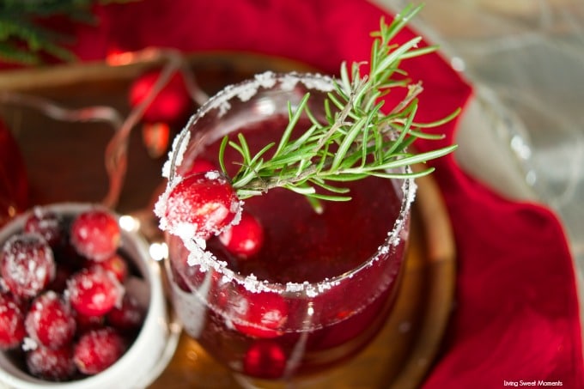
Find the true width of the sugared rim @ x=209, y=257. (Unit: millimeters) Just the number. 69
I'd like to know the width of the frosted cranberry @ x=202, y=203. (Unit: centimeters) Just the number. 2.1
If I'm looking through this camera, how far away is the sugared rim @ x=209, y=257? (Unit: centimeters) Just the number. 29.5
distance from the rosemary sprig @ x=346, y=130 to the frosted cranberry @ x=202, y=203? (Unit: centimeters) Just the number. 5.1
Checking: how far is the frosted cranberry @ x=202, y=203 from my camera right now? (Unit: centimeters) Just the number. 28.6
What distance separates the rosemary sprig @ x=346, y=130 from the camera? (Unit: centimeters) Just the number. 30.6
